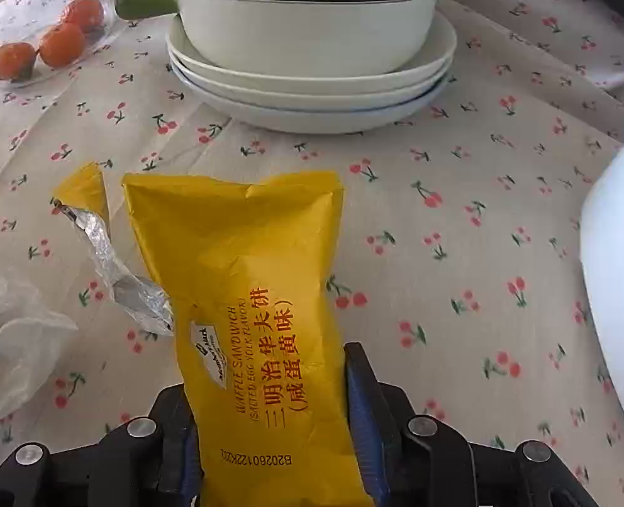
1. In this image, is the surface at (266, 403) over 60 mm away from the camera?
yes
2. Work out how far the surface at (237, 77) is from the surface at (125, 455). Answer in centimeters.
Best guess: 16.7 cm.
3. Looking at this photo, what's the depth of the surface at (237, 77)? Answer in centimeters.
Depth: 17.2 cm.
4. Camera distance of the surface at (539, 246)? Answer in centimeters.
Somewhere near 18.7 cm.
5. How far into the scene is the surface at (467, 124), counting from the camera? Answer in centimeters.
Roughly 22.9 cm.
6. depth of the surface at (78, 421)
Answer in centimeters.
The depth is 12.1 cm.
